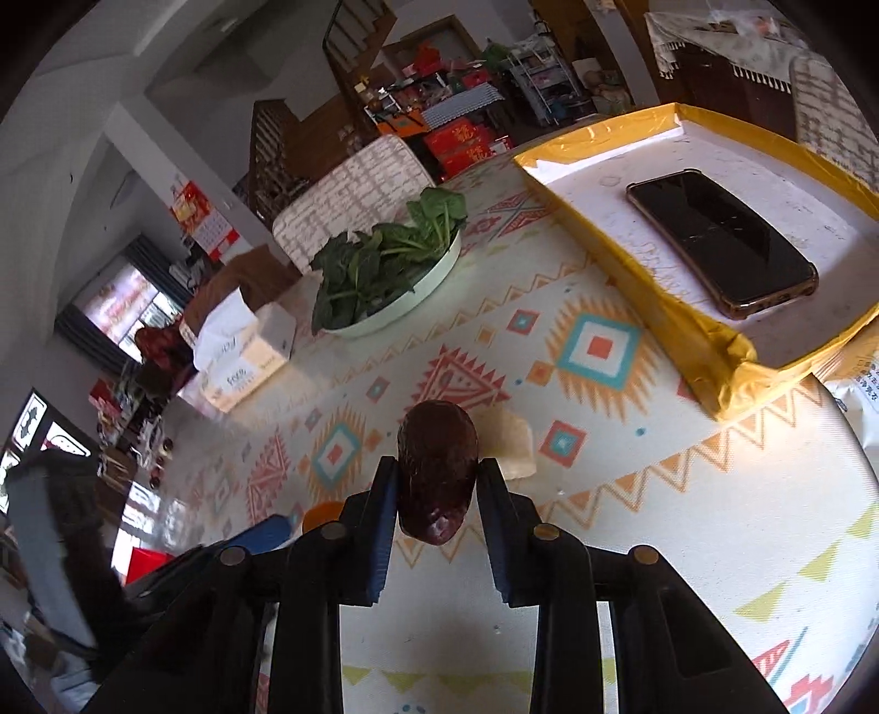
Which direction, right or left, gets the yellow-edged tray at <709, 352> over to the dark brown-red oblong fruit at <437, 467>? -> left
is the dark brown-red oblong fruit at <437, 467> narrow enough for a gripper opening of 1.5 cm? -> no
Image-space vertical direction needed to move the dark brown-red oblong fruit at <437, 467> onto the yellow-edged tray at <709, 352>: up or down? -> up
